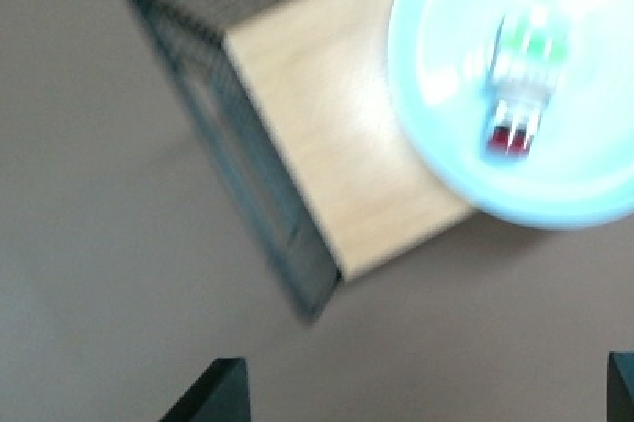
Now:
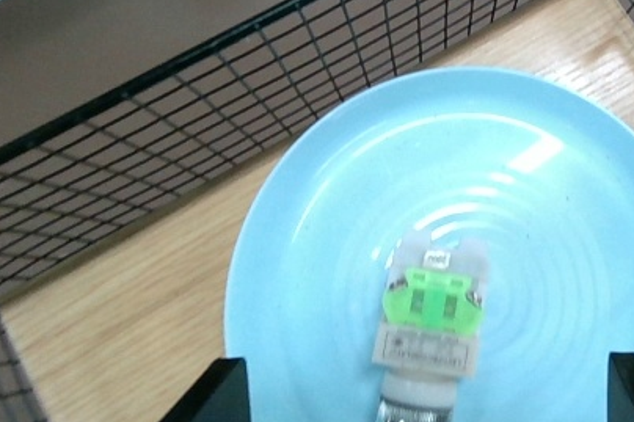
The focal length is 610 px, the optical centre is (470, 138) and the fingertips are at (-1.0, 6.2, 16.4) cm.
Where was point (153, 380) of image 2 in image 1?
[333, 88]
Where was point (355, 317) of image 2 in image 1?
[477, 54]
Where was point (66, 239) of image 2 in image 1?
out of view
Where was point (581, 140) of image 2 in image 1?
out of view
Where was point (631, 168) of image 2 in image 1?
out of view
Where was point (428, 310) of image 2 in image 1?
[530, 52]
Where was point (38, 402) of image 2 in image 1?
[255, 98]
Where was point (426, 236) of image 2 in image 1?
[529, 2]
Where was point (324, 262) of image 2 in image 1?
[452, 18]
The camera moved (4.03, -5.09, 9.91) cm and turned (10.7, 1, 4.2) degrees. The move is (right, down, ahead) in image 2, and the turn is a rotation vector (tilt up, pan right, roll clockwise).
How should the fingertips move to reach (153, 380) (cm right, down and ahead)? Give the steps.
Same point in image 1: (333, 88)
Lens distortion: small
Corrected for the turn = (333, 88) rotated by (-10.7, -1, -4.2) degrees = (322, 213)
Disparity in x = 322 − 153 = 169 px
Pixels from centre = 322 − 470 = -148 px
Depth = (focal length × move right − pixels from centre × move ahead) ÷ disparity = (610 × 4.03 − (-148) × 9.91) ÷ 169 = (2458.3 − (-1466.68)) ÷ 169 = 3924.98 ÷ 169 = 23.2 cm
Right of the camera ≈ -12.2 cm
Down from the camera ≈ 9.3 cm
From the fingertips = (right, down, depth) − fingertips = (-12.2, 9.3, 23.2) − (-1.0, 6.2, 16.4) = (-11.2, 3.1, 6.8) cm
Between the fingers? no
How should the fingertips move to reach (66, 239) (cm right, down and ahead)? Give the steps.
Same point in image 1: out of view, so can't triangulate
Depth ≈ 23.4 cm
Right of the camera ≈ -15.7 cm
Down from the camera ≈ 3.9 cm
From the fingertips = (right, down, depth) − fingertips = (-15.7, 3.9, 23.4) − (-1.0, 6.2, 16.4) = (-14.7, -2.3, 7.0) cm
Between the fingers? no
